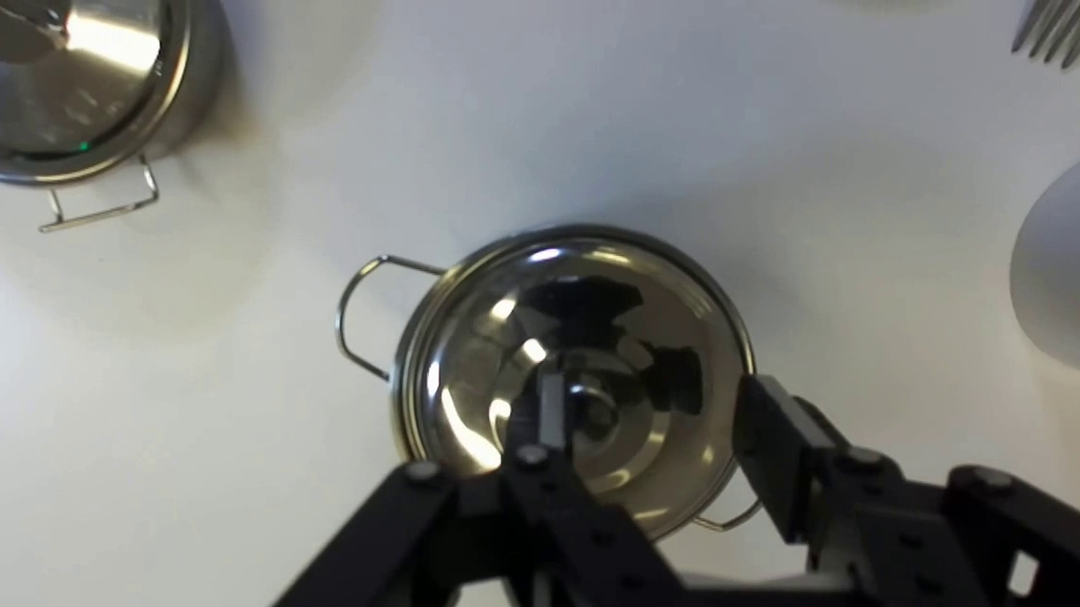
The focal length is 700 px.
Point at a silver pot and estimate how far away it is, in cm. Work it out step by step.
Location: (577, 316)
Edges: (389, 386), (739, 379)
Size in pixels = sqrt((739 - 389)^2 + (386 - 379)^2) = 350 px
Actual size: about 8.8 cm
Distance = focal length * actual size / size in pixels = 700 * 8.8 / 350 = 17.6 cm
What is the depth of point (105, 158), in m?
0.203
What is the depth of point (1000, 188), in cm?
23.6
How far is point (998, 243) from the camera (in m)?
0.238
